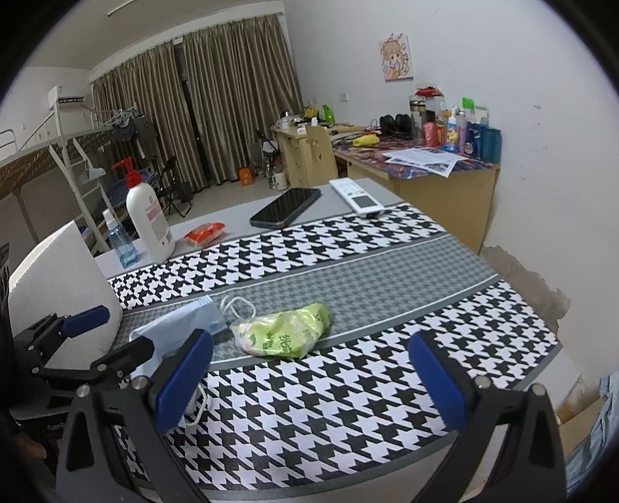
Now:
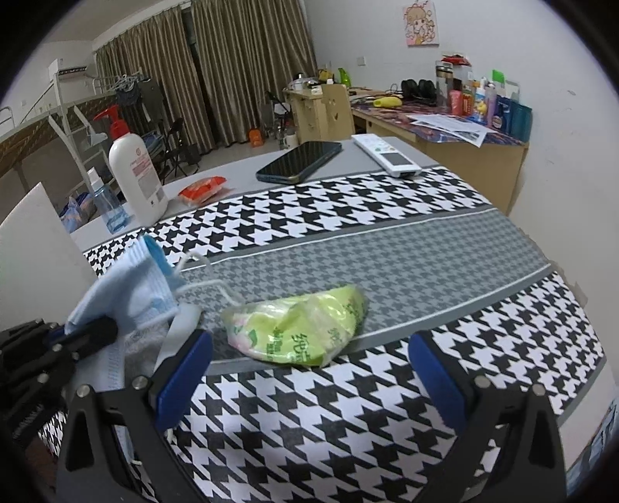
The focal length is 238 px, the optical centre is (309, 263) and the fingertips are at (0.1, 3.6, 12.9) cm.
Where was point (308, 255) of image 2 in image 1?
[291, 284]
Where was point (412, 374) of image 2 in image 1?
[366, 361]
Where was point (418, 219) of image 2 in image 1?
[378, 252]
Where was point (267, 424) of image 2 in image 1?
[264, 399]
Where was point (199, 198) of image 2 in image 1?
[203, 241]
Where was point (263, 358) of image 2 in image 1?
[260, 353]
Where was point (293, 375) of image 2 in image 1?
[281, 365]
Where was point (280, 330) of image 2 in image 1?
[271, 333]
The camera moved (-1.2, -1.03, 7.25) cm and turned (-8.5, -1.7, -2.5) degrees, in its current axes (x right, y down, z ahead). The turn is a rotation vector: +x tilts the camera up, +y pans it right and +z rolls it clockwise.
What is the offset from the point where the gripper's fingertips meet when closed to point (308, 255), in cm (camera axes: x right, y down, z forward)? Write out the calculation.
Match in image 1: (291, 284)
Lens distortion: small
With the camera's turn undone = (291, 284) rotated by (8.5, 1.7, 2.5) degrees = (298, 248)
Disparity in x = 298 - 308 = -10 px
Pixels from centre = 298 - 309 = -11 px
Depth = (focal length * move right - pixels from centre * move ahead) / disparity = (238 * (-1.2) - (-11) * 7.25) / (-10) = (-285.6 - (-79.75)) / (-10) = -205.85 / (-10) = 20.6 cm
Right of the camera = (x - centre x) * depth / focal length = (308 - 309) * 20.6 / 238 = -0.1 cm
Down from the camera = (y - centre y) * depth / focal length = (255 - 263) * 20.6 / 238 = -0.7 cm
From the fingertips = (right, down, depth) - fingertips = (-0.1, -0.7, 20.6) - (0.1, 3.6, 12.9) = (-0.2, -4.3, 7.7) cm
Would the fingertips close on that exact spot? no
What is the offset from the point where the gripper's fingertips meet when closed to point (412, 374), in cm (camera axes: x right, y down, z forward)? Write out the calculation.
Match in image 1: (366, 361)
Lens distortion: too large to triangulate
Depth by eye ~ 12.5 cm
Right of the camera ~ 6.3 cm
Down from the camera ~ 6.8 cm
From the fingertips = (right, down, depth) - fingertips = (6.3, 6.8, 12.5) - (0.1, 3.6, 12.9) = (6.2, 3.2, -0.4) cm
Would the fingertips close on that exact spot? no
